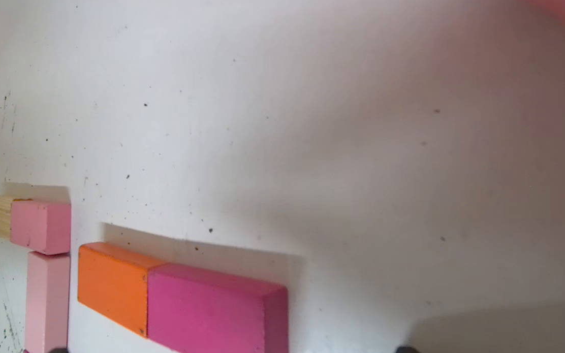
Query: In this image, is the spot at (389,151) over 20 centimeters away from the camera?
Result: no
